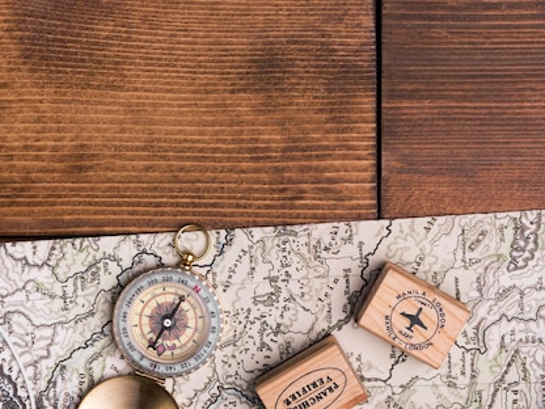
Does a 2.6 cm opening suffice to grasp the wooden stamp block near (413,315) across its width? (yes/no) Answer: No.
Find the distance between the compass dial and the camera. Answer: 58.5 cm.
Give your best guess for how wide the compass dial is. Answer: 4.7 cm.
